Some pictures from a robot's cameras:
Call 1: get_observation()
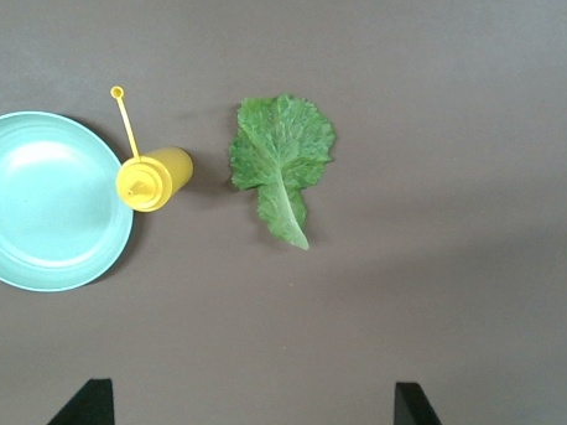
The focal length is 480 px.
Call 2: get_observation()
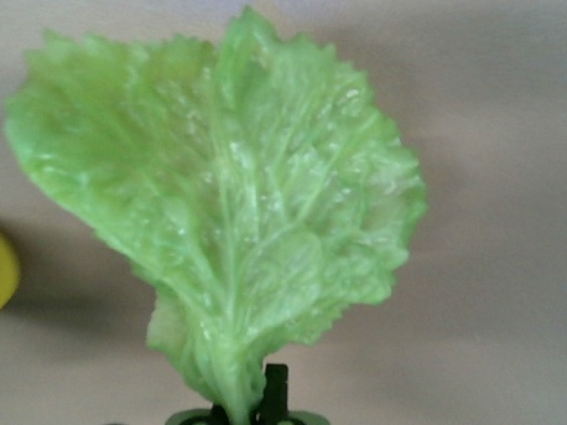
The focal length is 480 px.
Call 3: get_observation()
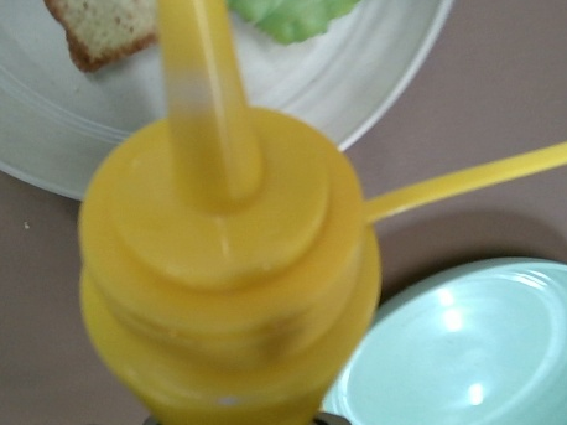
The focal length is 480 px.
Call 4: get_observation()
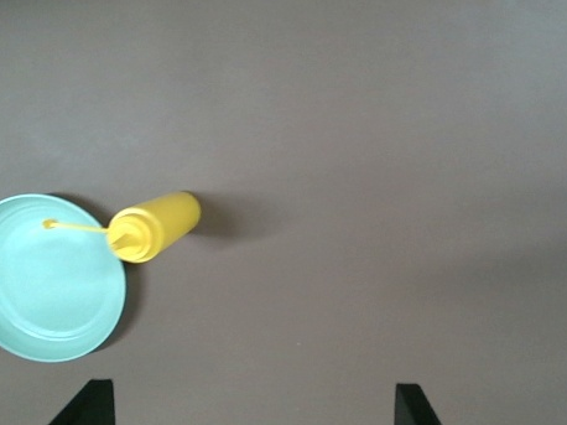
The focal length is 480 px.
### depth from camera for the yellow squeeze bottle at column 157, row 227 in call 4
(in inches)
16.5

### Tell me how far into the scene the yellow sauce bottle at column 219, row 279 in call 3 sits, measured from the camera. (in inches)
2.5

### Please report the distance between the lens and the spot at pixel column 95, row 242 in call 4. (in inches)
21.5

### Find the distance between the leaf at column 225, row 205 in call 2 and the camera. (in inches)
4.9

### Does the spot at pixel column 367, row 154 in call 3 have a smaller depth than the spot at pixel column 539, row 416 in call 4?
Yes.

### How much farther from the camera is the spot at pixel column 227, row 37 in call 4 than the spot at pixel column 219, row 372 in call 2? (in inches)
15.0

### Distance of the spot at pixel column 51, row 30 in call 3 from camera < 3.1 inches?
No.

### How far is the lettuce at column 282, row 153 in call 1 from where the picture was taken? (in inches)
20.8

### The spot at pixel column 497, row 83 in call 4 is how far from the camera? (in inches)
19.3

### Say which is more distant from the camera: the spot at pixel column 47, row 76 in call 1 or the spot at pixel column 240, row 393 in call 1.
spot at pixel column 240, row 393 in call 1

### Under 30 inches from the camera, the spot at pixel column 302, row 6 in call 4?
Yes.

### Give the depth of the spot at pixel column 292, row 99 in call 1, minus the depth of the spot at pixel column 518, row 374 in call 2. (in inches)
12.9

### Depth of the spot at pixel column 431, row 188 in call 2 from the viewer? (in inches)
6.8

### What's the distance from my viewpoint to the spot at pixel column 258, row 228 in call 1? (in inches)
22.2

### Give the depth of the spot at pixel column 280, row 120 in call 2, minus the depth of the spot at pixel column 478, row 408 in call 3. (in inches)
-7.9

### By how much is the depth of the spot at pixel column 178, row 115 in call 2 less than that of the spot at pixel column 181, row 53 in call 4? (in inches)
15.4

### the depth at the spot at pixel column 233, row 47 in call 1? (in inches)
20.7

